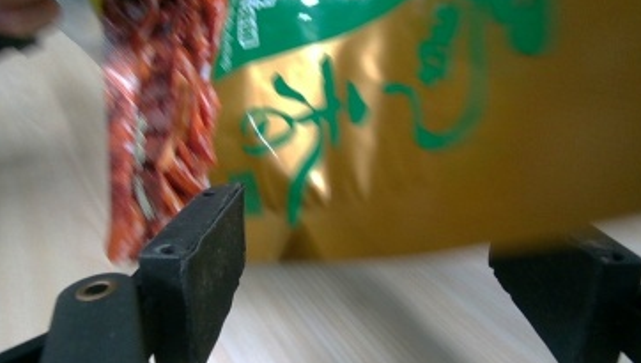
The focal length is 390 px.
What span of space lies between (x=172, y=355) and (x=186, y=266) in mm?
18

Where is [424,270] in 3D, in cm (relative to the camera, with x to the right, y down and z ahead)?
(4.3, 3.6, 15.7)

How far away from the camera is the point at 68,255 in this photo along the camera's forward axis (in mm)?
220

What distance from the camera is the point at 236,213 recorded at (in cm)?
9.0

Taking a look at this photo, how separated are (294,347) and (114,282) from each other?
0.10 metres

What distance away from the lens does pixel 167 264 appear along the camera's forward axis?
0.212 ft

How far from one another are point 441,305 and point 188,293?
0.11 m

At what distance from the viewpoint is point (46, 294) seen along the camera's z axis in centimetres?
20.7

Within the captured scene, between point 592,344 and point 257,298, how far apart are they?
0.13 m

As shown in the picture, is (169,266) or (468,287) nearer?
(169,266)

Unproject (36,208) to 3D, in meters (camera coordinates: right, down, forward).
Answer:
(-0.187, 0.017, 0.257)

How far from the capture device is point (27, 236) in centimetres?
24.1

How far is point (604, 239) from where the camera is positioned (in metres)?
0.07

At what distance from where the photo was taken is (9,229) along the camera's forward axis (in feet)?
0.82

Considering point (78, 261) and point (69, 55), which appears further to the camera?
point (69, 55)

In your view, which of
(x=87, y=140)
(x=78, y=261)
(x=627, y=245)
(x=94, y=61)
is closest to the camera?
(x=627, y=245)

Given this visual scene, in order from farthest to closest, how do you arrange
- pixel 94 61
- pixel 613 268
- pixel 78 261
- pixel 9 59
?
pixel 9 59, pixel 94 61, pixel 78 261, pixel 613 268

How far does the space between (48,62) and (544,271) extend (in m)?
0.49

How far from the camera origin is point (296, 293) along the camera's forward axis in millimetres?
166

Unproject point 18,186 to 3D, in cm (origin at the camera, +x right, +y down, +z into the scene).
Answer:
(-21.5, 0.4, 27.8)

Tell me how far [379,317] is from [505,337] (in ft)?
0.15

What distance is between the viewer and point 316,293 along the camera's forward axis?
0.537 ft
